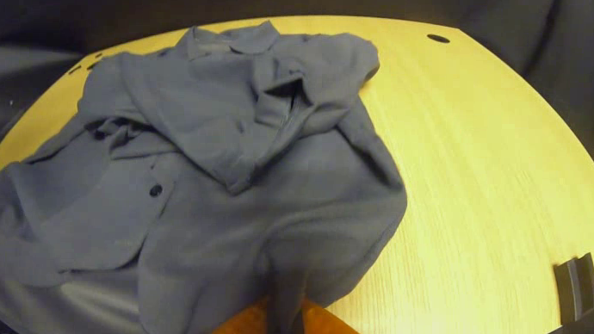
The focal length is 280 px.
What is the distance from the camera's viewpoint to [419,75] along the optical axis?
0.364m

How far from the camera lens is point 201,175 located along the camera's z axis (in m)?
0.233

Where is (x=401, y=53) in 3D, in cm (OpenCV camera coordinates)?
(18.3, -22.5, 42.1)

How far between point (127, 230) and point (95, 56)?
719mm

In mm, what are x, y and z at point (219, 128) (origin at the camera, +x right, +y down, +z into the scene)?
(-68, -39, 238)

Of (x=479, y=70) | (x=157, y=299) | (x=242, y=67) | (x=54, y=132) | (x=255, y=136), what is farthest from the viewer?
(x=479, y=70)

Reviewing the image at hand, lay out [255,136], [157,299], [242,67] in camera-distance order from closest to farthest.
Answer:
[157,299] → [255,136] → [242,67]

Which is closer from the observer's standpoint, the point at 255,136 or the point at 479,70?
the point at 255,136

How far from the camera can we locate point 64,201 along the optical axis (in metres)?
0.220

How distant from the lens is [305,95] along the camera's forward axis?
9.00 inches

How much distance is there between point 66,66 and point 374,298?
90.3 cm

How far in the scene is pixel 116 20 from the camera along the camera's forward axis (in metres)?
0.504

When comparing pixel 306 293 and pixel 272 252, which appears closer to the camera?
pixel 306 293

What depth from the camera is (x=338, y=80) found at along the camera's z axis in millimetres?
265

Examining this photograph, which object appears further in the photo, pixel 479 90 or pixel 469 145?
pixel 479 90

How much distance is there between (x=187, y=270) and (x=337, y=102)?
0.208m

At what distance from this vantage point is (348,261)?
0.174 meters

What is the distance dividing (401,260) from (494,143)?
20.3cm

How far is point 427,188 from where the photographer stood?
8.77 inches

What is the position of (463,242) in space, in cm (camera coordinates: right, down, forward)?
(13.3, 6.5, 18.3)

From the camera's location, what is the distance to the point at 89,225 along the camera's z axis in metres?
0.198

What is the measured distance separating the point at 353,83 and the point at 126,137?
0.828ft
